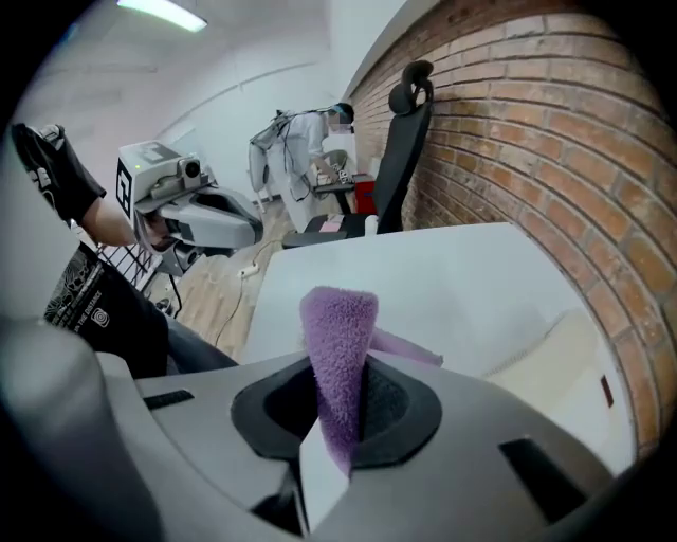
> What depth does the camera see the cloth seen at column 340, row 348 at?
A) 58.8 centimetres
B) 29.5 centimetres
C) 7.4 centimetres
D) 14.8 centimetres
C
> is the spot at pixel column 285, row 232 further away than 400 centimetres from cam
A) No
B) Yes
A
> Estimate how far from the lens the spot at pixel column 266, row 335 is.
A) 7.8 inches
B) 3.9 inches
A
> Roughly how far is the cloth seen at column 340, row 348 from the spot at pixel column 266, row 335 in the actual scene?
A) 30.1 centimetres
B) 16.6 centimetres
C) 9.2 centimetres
B
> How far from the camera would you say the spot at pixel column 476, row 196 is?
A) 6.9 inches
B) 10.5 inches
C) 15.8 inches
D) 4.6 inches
C
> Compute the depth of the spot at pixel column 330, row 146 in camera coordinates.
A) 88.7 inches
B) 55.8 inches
A
